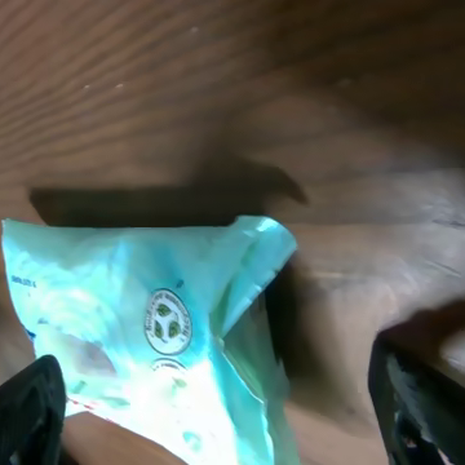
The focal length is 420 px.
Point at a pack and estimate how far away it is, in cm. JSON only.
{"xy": [149, 323], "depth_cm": 9.9}
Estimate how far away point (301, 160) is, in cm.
8.2
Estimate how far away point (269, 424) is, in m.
0.10
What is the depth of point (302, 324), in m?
0.10
